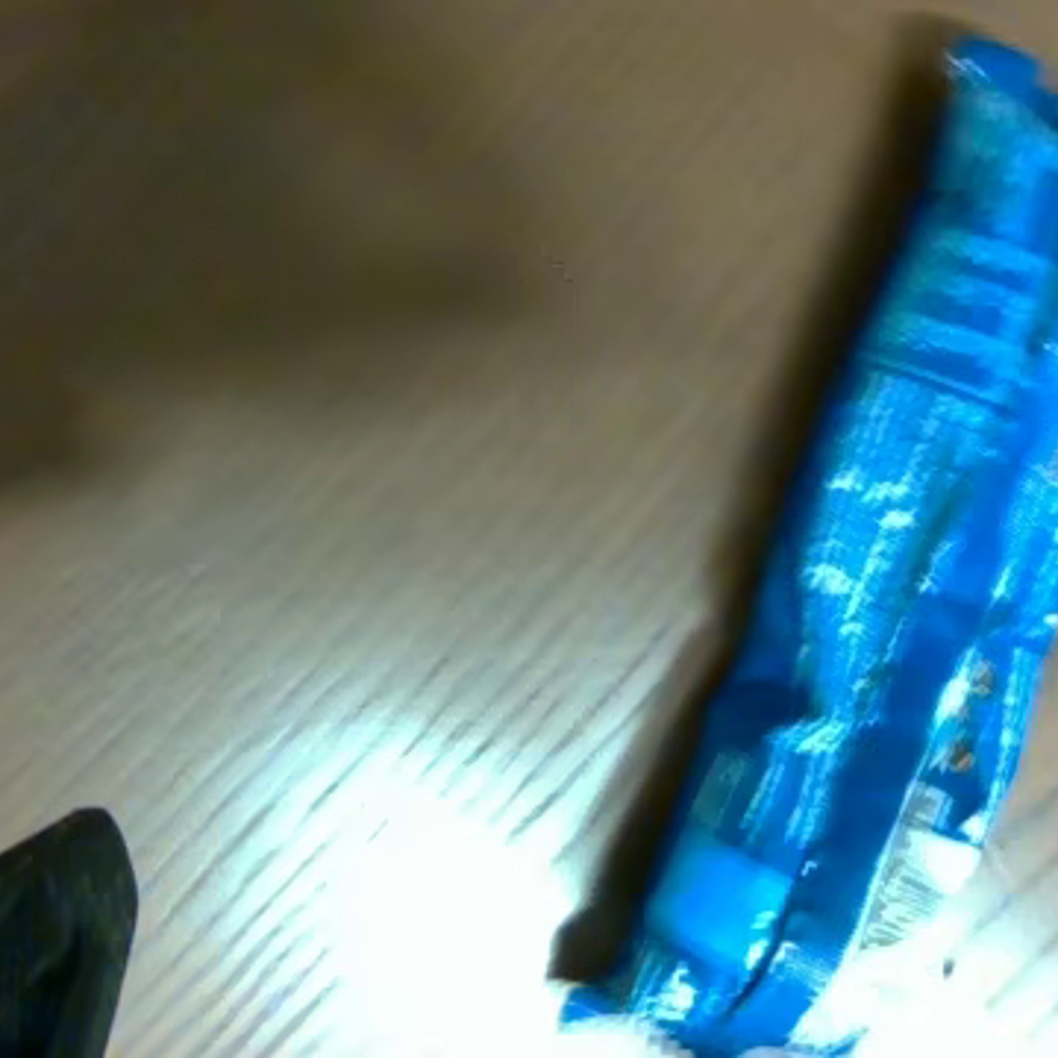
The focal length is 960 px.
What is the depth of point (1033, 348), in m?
0.160
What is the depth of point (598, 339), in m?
0.164
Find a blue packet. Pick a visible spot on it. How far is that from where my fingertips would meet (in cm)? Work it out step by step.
Where the fingertips would meet: pixel (586, 875), depth ≈ 9.5 cm
Blue packet: pixel (874, 700), depth ≈ 16.5 cm
Ahead = object depth − fingertip depth = 16.5 − 9.5 = 7.0 cm
Right of the fingertips ≈ 5.0 cm
Down from the fingertips ≈ -0.4 cm
Total distance = √(ahead² + right² + down²) = √(7.0² + 5.0² + (-0.4)²) = 8.6 cm
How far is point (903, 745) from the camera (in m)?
0.165
